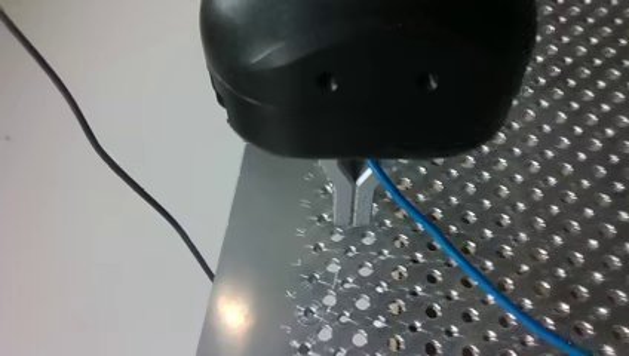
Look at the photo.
closer to viewer point 92,22 vs point 278,221: Point 278,221.
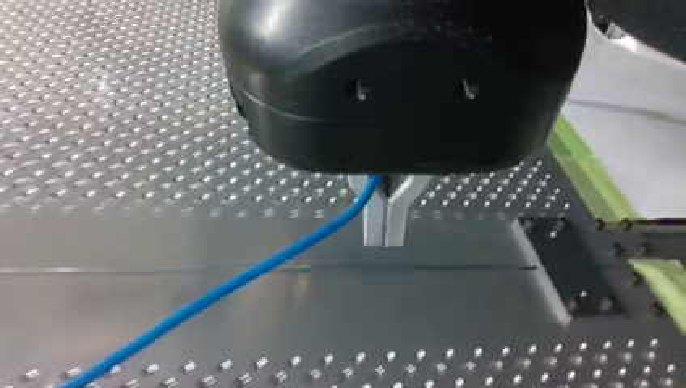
closer to viewer point 135,65 vs point 301,306: Point 301,306.
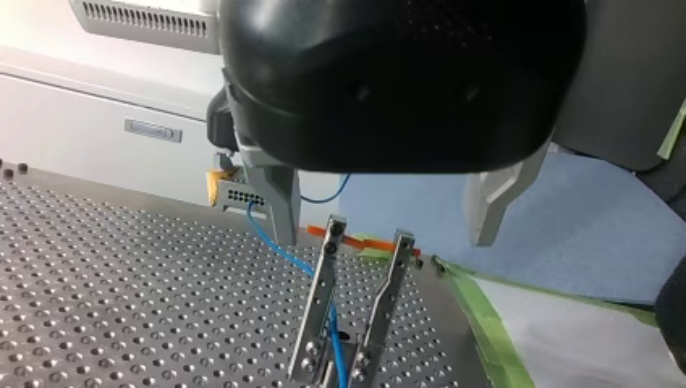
closer to viewer point 604,89 vs point 429,240: Point 429,240.
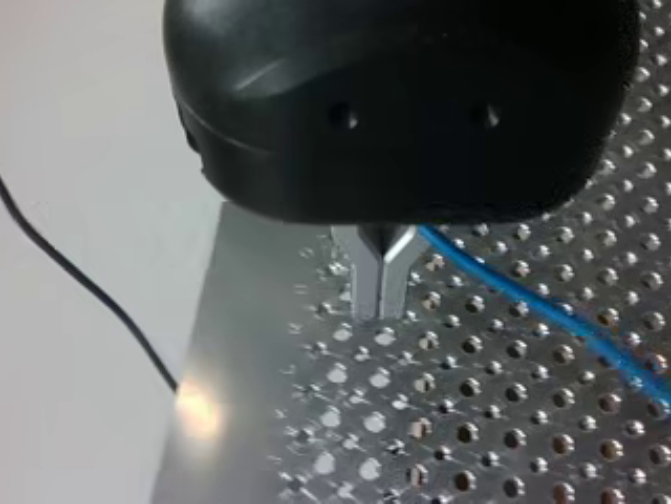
closer to viewer point 110,99 vs point 15,368: Point 15,368.
